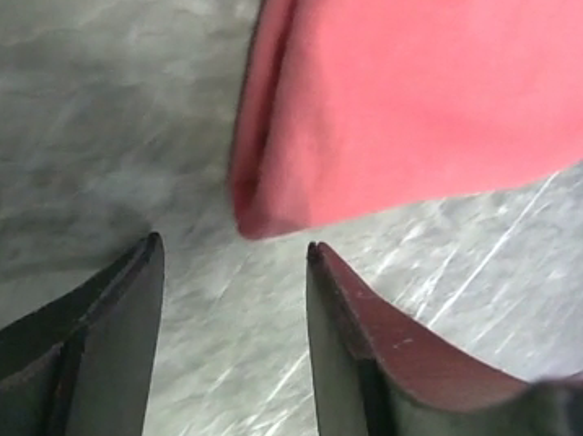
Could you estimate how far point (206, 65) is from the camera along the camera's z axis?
0.131 meters

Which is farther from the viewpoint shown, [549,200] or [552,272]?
[552,272]

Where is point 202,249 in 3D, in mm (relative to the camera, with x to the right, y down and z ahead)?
(-23, 8, 164)

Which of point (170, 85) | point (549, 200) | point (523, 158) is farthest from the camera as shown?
point (549, 200)

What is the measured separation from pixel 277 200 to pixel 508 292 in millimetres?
241

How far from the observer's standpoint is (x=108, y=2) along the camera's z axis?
10.9 centimetres

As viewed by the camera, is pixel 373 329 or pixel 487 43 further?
pixel 487 43

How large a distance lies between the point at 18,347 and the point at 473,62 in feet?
0.465

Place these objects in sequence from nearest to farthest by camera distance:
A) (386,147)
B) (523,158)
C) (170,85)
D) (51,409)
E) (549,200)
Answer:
(51,409)
(170,85)
(386,147)
(523,158)
(549,200)

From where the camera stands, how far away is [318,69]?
140mm

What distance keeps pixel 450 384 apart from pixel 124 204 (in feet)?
0.284

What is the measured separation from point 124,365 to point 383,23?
94 mm

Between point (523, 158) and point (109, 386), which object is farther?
point (523, 158)

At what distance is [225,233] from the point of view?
16.6 cm

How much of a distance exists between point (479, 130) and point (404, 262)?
66mm

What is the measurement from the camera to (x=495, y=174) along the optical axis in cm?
22.9

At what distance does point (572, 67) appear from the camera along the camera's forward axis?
0.709 feet

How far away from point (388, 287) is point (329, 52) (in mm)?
130

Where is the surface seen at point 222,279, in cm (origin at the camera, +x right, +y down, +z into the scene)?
(-1.9, 1.7, 17.7)

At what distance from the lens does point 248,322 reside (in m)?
0.198

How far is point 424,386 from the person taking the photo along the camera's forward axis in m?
0.072

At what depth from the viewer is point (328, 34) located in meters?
0.137

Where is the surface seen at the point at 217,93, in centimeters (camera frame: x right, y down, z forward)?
(-1.6, -2.7, 13.8)
